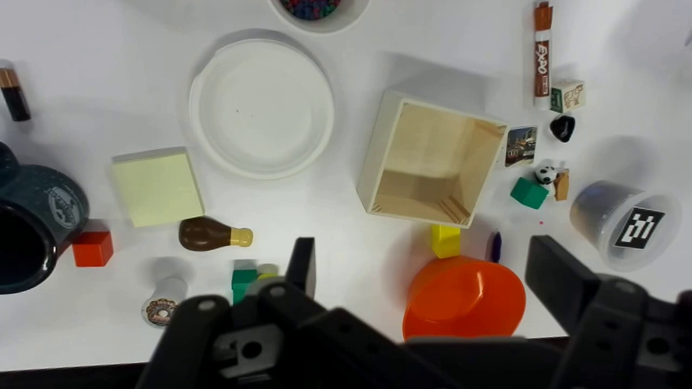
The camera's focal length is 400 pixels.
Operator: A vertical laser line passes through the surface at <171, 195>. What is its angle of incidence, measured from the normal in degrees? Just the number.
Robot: 2
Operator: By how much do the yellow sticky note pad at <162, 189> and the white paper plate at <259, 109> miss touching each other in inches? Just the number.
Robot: 0.8
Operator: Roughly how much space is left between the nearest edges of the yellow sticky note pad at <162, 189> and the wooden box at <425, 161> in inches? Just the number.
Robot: 7.0
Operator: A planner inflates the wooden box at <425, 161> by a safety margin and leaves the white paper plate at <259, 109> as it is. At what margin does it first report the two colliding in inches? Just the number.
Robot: 1.8
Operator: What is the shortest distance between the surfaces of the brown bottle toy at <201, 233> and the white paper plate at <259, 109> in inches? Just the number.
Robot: 2.6
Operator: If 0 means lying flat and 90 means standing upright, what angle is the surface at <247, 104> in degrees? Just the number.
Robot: 1
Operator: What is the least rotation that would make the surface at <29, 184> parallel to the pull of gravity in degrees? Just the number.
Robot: 5
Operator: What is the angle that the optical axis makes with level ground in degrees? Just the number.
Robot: 63
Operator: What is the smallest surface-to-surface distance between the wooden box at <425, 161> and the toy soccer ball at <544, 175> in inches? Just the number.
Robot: 4.1
